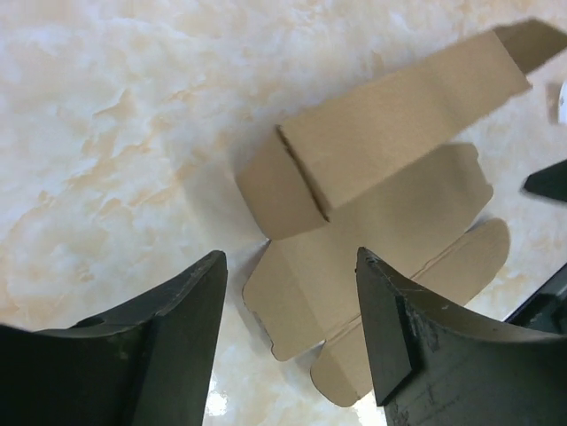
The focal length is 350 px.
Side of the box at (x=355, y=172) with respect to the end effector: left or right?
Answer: Right.
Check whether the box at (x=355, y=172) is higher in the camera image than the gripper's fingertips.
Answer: Yes.
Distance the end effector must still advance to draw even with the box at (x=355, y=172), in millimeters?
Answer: 42 mm.
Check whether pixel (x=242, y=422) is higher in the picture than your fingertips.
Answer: No.
